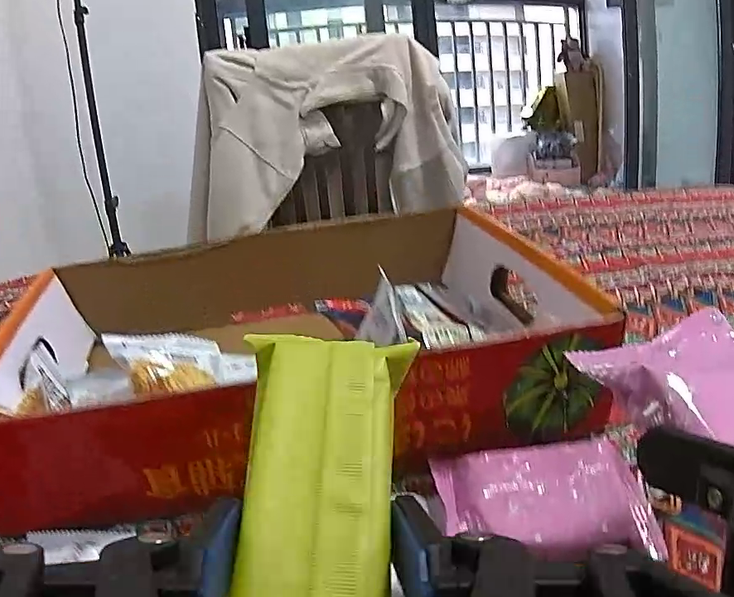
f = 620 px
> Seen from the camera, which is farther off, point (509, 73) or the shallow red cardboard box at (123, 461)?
Point (509, 73)
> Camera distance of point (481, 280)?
45.0 cm
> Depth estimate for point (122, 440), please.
24.7 cm
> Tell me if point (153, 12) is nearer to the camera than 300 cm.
Yep
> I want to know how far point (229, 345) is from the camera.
44.6 cm
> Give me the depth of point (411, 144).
122.1 cm
